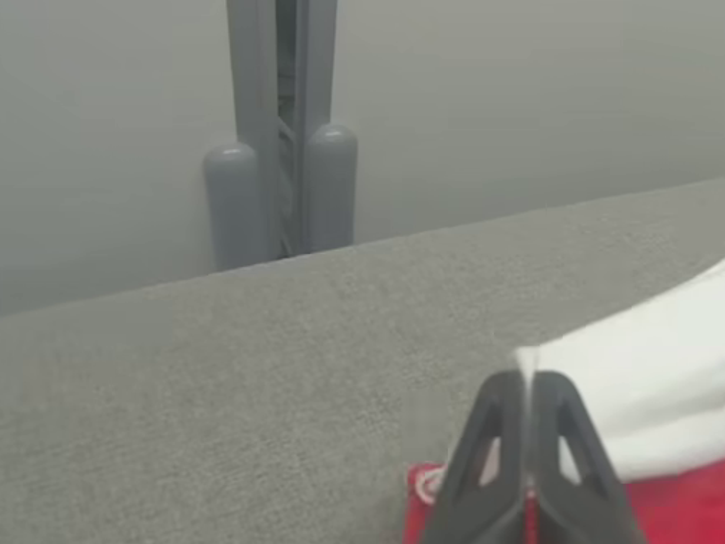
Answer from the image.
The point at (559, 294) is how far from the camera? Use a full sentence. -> Relative to the camera, the point at (559, 294) sits at a depth of 0.317 m.
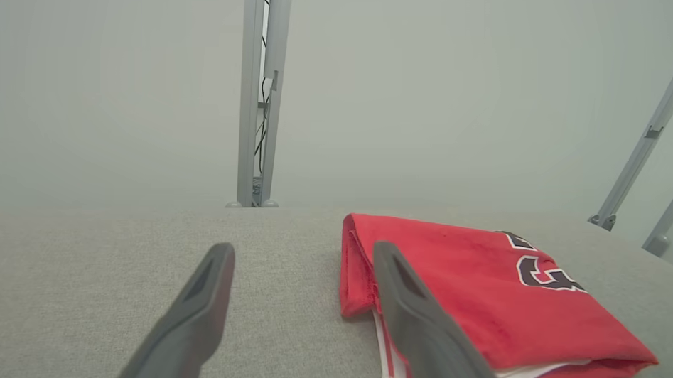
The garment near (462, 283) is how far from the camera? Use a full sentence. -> Relative to the camera, the garment near (462, 283) sits at a depth of 0.271 m.
